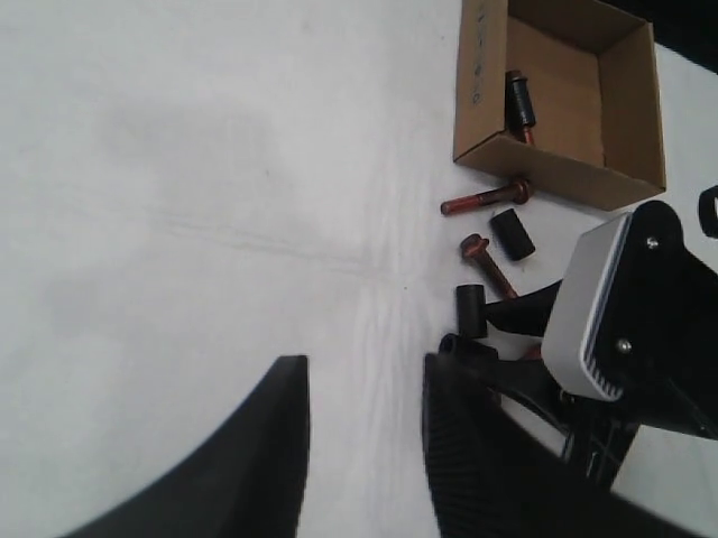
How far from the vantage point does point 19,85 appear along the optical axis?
0.285m

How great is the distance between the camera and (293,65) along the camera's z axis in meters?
0.357

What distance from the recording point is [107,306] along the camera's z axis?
0.905 ft

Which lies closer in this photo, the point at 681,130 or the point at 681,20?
the point at 681,130

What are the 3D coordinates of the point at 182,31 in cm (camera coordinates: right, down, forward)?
(-10.5, -12.6, 33.1)

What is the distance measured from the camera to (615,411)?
22.7cm

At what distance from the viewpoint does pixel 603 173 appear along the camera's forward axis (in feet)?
1.264

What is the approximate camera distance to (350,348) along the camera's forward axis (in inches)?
12.79

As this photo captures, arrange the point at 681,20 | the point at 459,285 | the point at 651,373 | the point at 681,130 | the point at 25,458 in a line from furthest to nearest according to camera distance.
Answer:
the point at 681,20
the point at 681,130
the point at 459,285
the point at 25,458
the point at 651,373

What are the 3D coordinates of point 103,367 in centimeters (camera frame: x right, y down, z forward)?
(-12.3, 5.9, 26.9)

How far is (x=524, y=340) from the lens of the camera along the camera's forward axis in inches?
14.86

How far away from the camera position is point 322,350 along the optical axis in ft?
1.041

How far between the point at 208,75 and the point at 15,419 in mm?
206

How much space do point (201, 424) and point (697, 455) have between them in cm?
37.0

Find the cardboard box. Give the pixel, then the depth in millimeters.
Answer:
(482, 79), 381 millimeters

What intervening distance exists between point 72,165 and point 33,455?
0.458ft

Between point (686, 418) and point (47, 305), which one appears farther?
point (47, 305)

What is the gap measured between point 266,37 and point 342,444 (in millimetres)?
252
